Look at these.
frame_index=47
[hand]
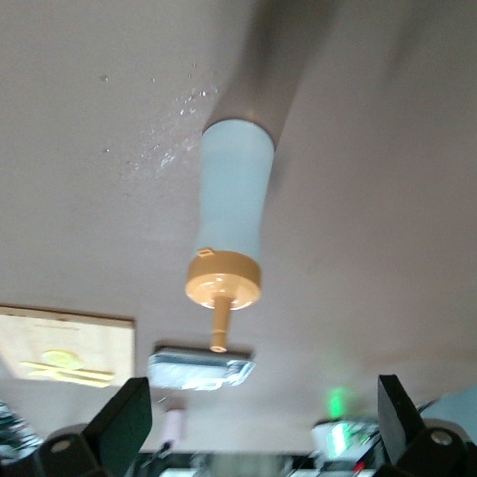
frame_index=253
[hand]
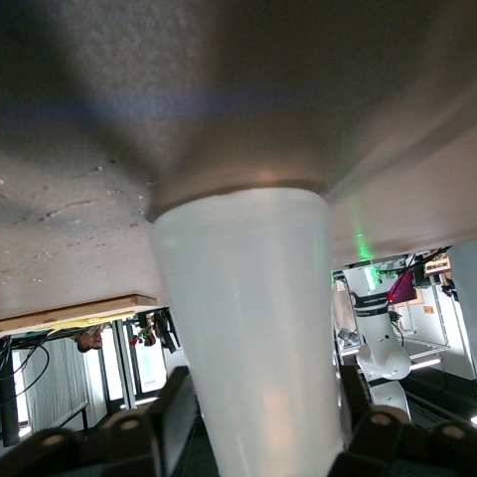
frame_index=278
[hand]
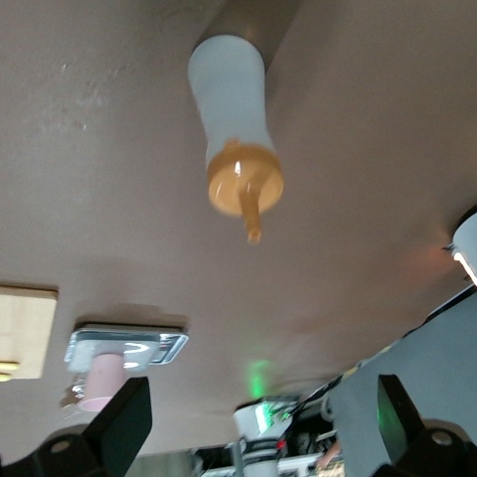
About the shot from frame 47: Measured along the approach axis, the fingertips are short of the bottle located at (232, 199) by 140 millimeters.
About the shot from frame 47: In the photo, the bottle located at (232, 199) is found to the left of the gripper.
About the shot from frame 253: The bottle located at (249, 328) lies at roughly 125 millimeters from the camera.
